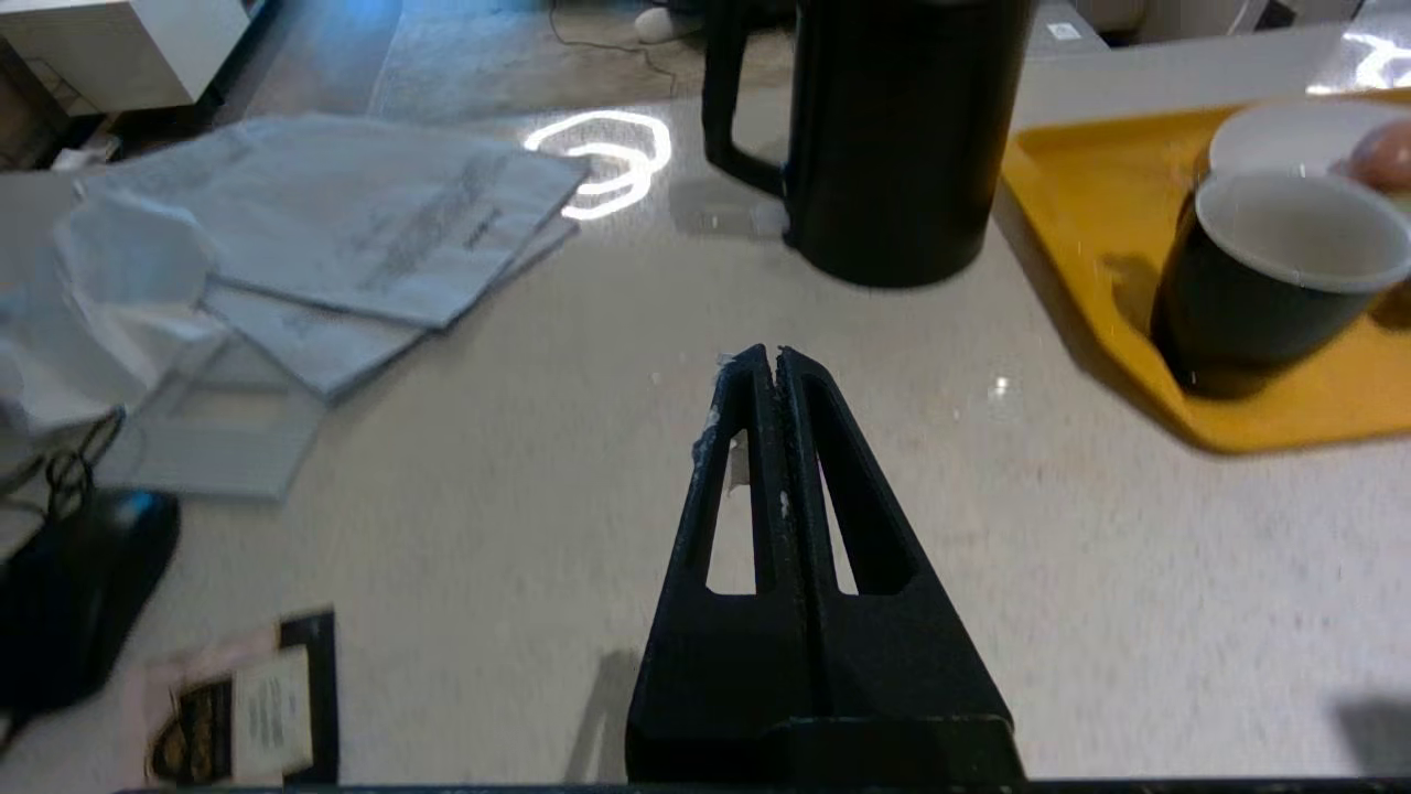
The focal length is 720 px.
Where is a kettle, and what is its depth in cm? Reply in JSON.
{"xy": [898, 132], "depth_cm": 39.4}
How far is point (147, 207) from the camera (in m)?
0.51
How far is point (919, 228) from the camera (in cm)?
43.7
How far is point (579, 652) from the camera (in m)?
0.33
